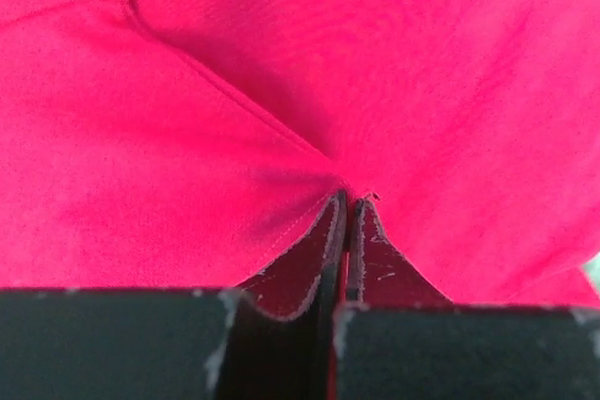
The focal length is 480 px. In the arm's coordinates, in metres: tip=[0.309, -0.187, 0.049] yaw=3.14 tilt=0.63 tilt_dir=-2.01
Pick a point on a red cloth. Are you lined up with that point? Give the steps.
Red cloth: at (449, 38)
Going straight down, the gripper lands at: (330, 170)
Offset right in the picture ≈ 0.047 m
Offset up in the picture ≈ 0.048 m
Picture right, in the arm's axes = (cos(yaw), sin(yaw)) = (cos(3.14), sin(3.14)) = (-1.000, 0.002)
Picture up, in the arm's axes = (-sin(yaw), cos(yaw)) = (-0.002, -1.000)
Move = offset right * picture right + offset up * picture up = 0.047 * (-1.000, 0.002) + 0.048 * (-0.002, -1.000) = (-0.047, -0.048) m
New position = tip + move = (0.309, -0.187) + (-0.047, -0.048) = (0.262, -0.235) m
Distance to move = sqrt((-0.047)^2 + (-0.048)^2) = 0.067 m
Lined up (within 0.02 m)? 0.067 >= 0.02, so no
